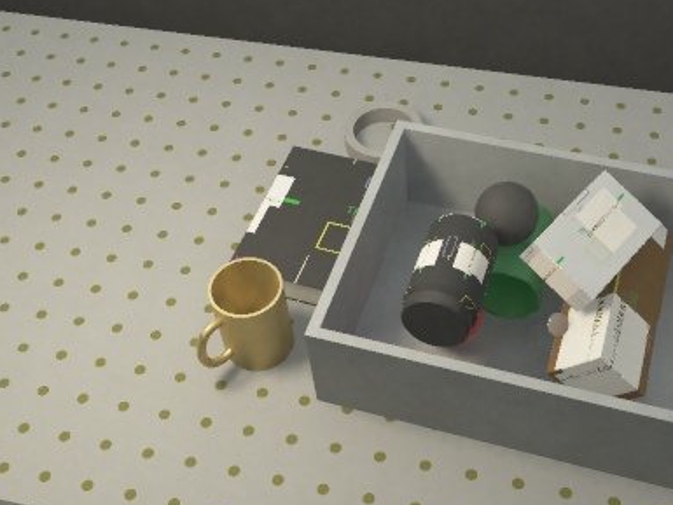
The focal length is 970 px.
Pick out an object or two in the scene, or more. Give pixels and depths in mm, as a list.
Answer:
- box (591, 242): 940 mm
- mug (254, 332): 979 mm
- book (306, 219): 1117 mm

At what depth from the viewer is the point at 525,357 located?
39.82 inches

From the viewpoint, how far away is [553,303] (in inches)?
41.43

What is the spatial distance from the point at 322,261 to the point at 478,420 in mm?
261

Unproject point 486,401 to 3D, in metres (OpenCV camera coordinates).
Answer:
(0.140, 0.138, 0.895)

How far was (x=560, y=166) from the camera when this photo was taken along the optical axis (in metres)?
1.039

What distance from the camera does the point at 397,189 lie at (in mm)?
1107

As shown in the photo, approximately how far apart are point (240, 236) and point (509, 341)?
0.343 metres

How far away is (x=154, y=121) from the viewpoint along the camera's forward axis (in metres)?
1.294

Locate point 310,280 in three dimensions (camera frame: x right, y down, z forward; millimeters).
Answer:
(-28, 30, 1060)

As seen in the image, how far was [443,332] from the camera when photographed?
2.998 ft

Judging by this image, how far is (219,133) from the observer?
1.269 meters

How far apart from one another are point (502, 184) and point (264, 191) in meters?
0.332

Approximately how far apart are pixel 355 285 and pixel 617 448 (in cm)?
31.1

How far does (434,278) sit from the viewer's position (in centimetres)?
90.3
